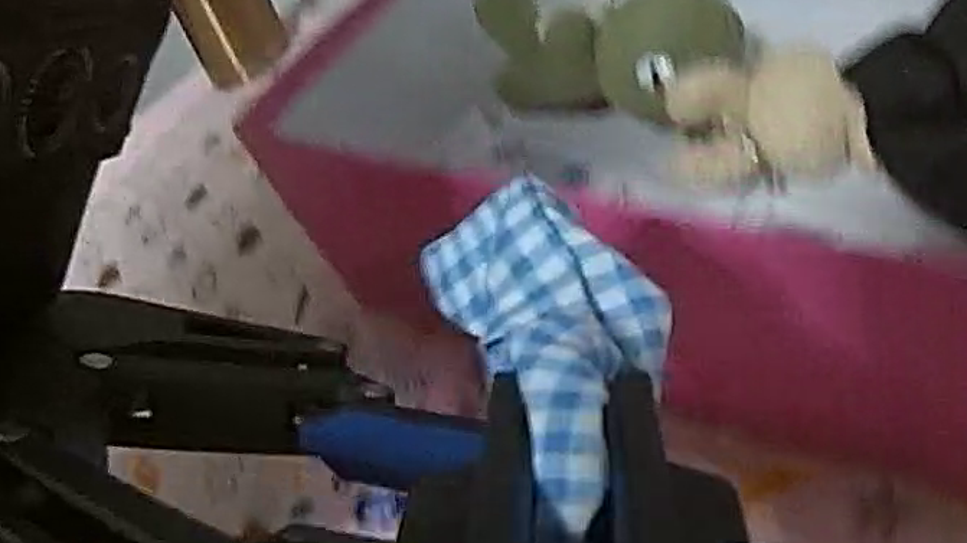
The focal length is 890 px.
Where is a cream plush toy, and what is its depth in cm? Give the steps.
Location: (783, 123)
Endpoints: (754, 64), (778, 181)
Size in pixels = √((778 - 754)² + (181 - 64)²) = 119 px
Actual size ≈ 4.7 cm
Distance from the camera = focal length · actual size / size in pixels = 890 · 4.7 / 119 = 35.2 cm
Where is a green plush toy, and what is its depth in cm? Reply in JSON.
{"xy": [614, 56], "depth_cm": 37.3}
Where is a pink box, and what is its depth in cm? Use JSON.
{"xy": [838, 323], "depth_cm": 20.3}
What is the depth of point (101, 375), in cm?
15.9
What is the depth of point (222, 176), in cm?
50.7
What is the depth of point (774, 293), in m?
0.21
